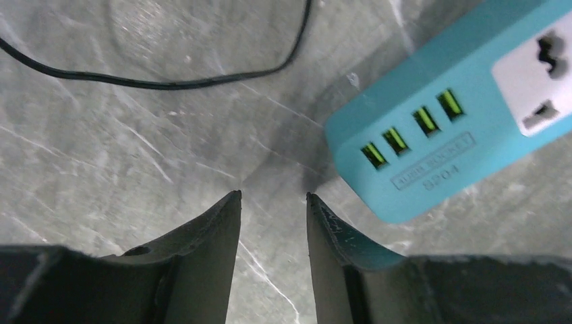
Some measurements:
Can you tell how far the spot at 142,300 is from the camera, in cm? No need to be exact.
5
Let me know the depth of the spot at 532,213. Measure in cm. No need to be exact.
16
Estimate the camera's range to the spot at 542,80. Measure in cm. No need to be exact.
10
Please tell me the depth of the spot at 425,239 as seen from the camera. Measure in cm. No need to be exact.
17
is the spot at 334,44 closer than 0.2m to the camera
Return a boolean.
True
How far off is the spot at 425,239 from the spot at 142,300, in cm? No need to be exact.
16
